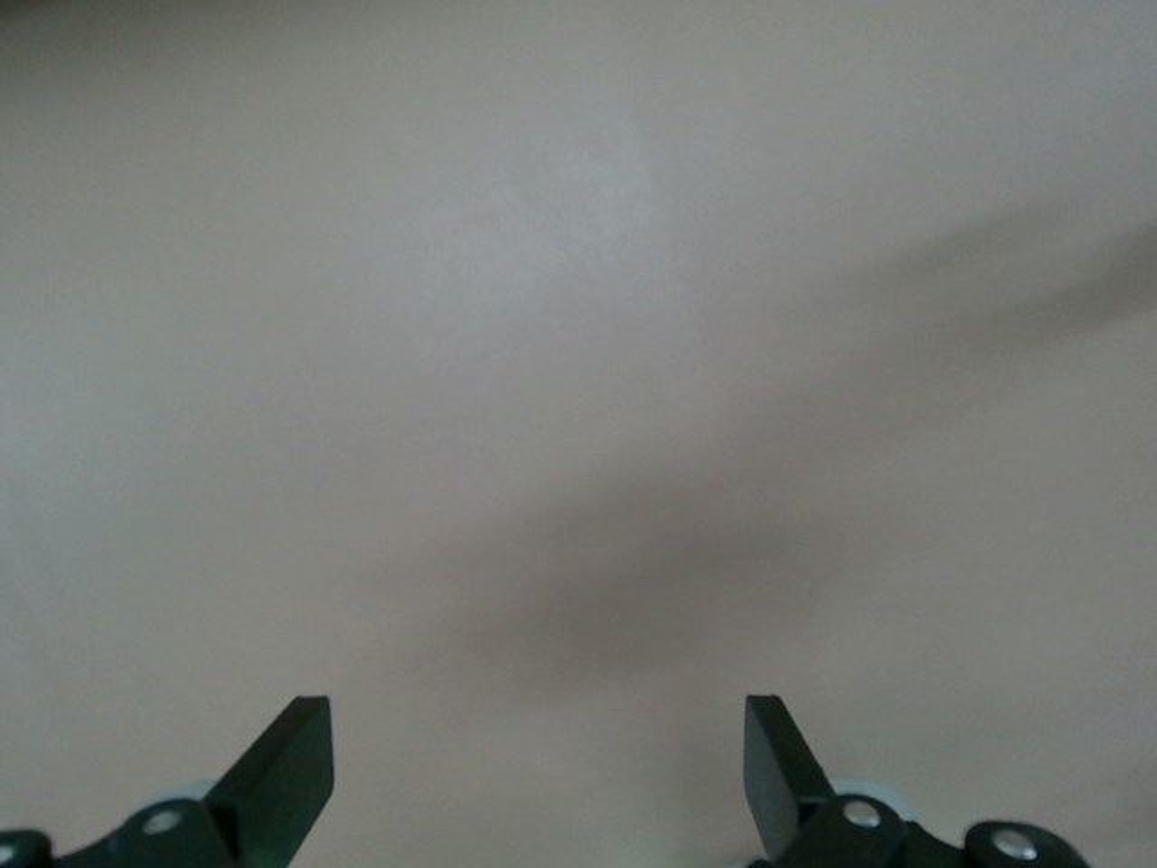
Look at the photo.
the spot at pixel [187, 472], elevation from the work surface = 0 cm
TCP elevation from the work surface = 41 cm
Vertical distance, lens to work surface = 56 cm
